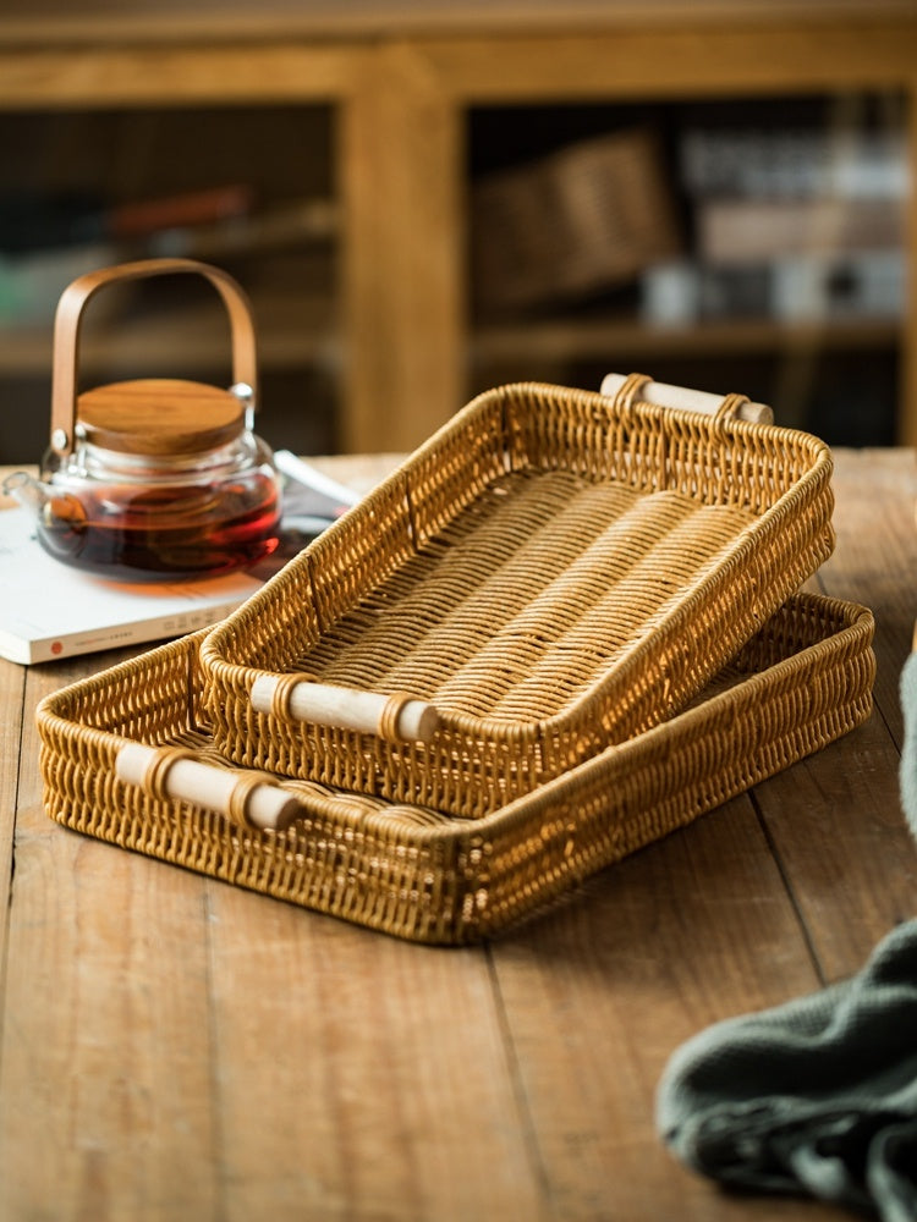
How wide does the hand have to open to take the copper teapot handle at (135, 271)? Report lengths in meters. 0.11 m
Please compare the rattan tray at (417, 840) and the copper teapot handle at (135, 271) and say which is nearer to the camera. the rattan tray
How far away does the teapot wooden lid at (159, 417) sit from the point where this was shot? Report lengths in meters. 1.61 m
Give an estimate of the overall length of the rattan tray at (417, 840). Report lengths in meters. 0.40 m
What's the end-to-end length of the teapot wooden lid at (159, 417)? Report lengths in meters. 0.10 m
